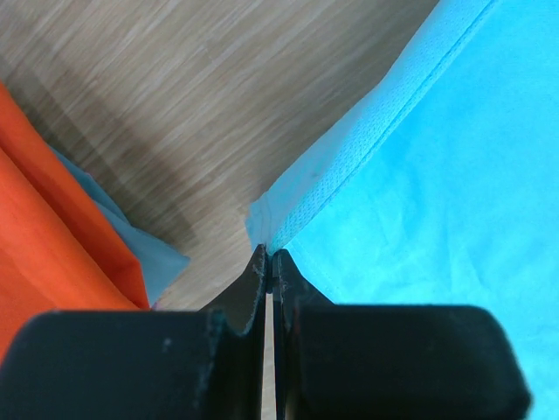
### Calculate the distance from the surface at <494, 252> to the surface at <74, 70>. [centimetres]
about 32.0 cm

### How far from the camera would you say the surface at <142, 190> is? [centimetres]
about 26.0 cm

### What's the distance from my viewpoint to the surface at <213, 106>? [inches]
about 9.2 in

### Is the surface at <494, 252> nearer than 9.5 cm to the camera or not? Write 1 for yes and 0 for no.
0

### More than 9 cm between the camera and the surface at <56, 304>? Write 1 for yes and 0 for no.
1

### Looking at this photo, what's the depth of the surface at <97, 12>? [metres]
about 0.225 m

